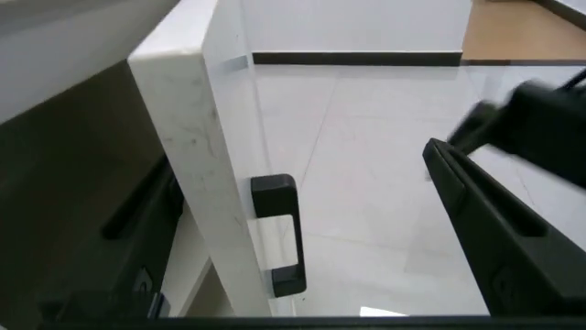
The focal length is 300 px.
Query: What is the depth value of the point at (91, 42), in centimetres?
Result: Estimated at 24.1 centimetres.
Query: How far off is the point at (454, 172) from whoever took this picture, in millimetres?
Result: It's 100 millimetres away.
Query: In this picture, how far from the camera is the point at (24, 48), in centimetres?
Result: Somewhere near 19.2 centimetres.
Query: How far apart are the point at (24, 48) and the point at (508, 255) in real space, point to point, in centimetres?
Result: I'd say 27.7 centimetres.
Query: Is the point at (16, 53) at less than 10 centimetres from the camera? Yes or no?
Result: no
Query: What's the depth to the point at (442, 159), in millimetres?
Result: Looks like 109 millimetres.
